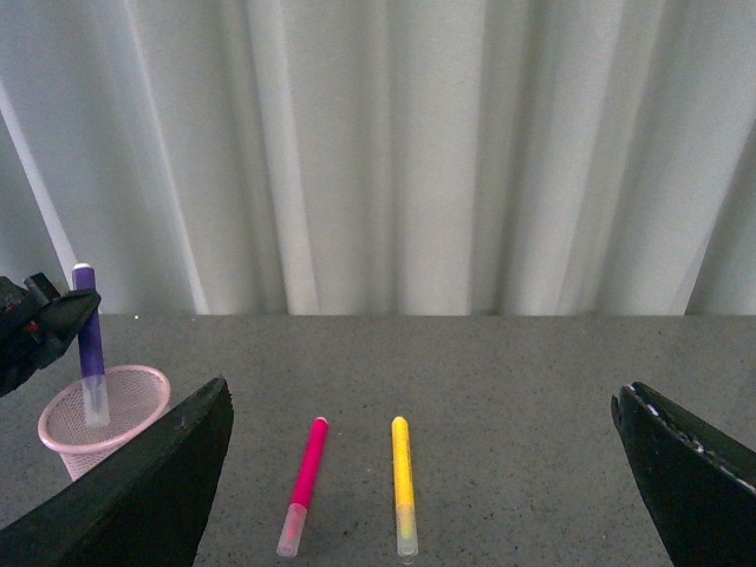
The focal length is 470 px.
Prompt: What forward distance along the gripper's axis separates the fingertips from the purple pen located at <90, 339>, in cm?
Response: 20 centimeters

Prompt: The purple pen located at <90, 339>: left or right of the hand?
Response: left

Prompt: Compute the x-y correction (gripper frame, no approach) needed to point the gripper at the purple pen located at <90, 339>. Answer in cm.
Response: left 22 centimeters; down 14 centimeters

